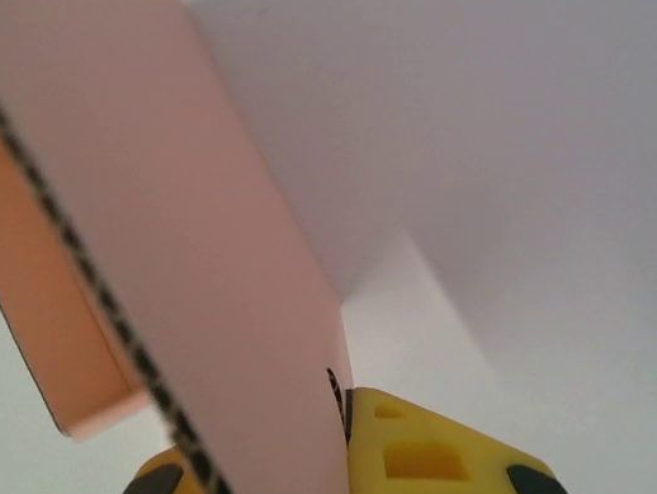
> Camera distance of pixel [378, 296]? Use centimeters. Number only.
20.6
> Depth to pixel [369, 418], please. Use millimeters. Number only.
78
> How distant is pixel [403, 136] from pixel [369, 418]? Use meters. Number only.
0.143
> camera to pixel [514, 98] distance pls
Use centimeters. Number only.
18.9
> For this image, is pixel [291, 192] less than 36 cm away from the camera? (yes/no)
yes
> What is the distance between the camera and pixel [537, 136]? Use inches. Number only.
7.4
